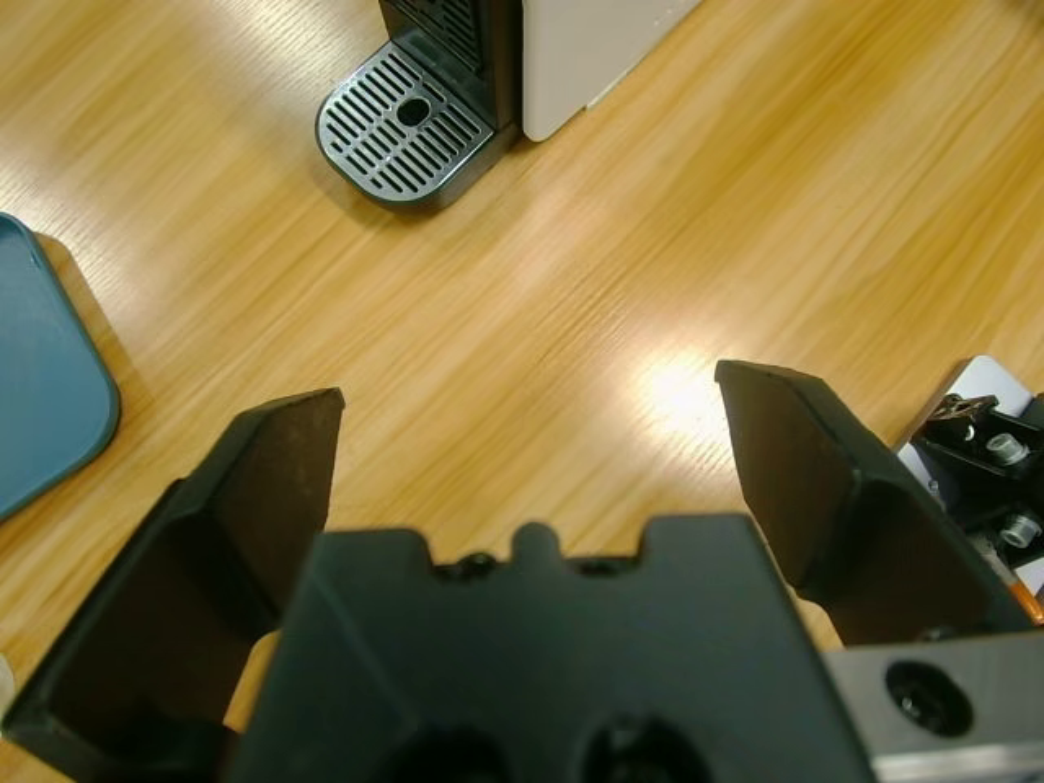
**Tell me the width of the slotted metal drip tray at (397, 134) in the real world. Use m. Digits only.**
0.082

